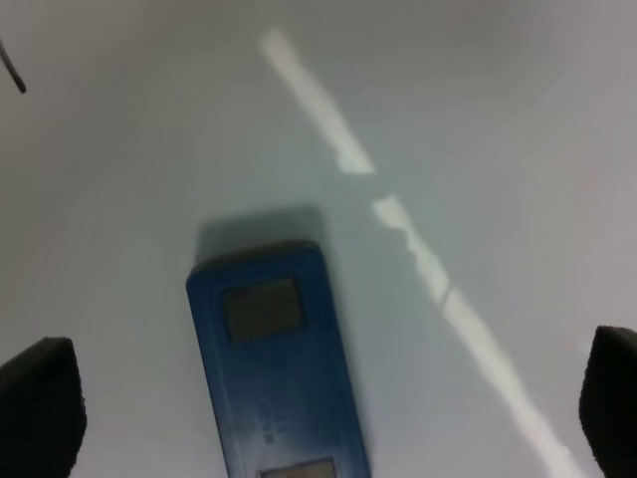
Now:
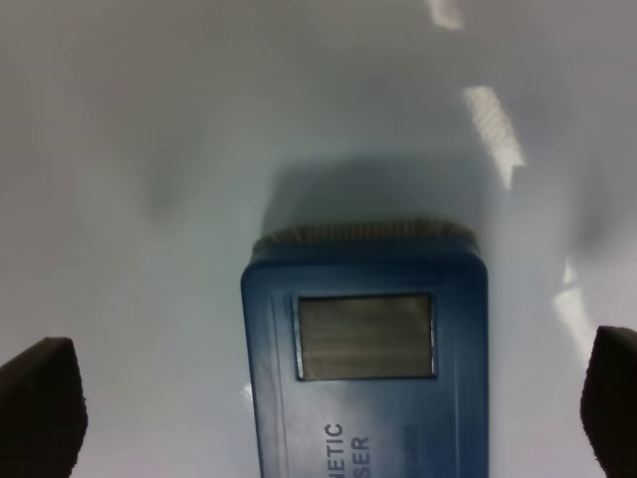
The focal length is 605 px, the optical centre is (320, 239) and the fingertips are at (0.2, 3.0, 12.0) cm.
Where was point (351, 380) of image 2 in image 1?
[259, 337]
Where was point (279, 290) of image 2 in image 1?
[210, 286]
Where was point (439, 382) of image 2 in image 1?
[307, 326]
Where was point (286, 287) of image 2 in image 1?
[214, 284]
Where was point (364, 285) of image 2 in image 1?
[258, 275]
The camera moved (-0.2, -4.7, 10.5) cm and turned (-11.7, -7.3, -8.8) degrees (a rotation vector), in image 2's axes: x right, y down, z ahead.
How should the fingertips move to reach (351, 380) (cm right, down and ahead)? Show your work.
Same point in image 1: (259, 337)
Lens distortion: small
Corrected for the turn = (259, 337) rotated by (11.7, 7.3, 8.8) degrees = (332, 208)
Disparity in y = 208 − 380 = -172 px
Pixels from centre = 208 − 239 = -31 px
Depth = (focal length × move down − pixels from centre × move ahead) / disparity = (605 × (-4.7) − (-31) × 10.5) / (-172) = (-2843.5 − (-325.5)) / (-172) = -2518 / (-172) = 14.6 cm
Right of the camera = (x − centre x) × depth / focal length = (351 − 320) × 14.6 / 605 = 0.7 cm
Down from the camera = (y − centre y) × depth / focal length = (380 − 239) × 14.6 / 605 = 3.4 cm
From the fingertips = (right, down, depth) − fingertips = (0.7, 3.4, 14.6) − (0.2, 3.0, 12.0) = (0.5, 0.4, 2.6) cm
Would the fingertips close on that exact spot? no
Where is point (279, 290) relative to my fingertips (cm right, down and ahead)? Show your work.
Same point in image 1: (210, 286)
Lens distortion: small
Corrected for the turn = (210, 286) rotated by (11.7, 7.3, 8.8) degrees = (291, 151)
Disparity in y = 151 − 290 = -139 px
Pixels from centre = 151 − 239 = -88 px
Depth = (focal length × move down − pixels from centre × move ahead) / disparity = (605 × (-4.7) − (-88) × 10.5) / (-139) = (-2843.5 − (-924)) / (-139) = -1919.5 / (-139) = 13.8 cm
Right of the camera = (x − centre x) × depth / focal length = (279 − 320) × 13.8 / 605 = -0.9 cm
Down from the camera = (y − centre y) × depth / focal length = (290 − 239) × 13.8 / 605 = 1.2 cm
From the fingertips = (right, down, depth) − fingertips = (-0.9, 1.2, 13.8) − (0.2, 3.0, 12.0) = (-1.1, -1.8, 1.8) cm
Would the fingertips close on that exact spot? no
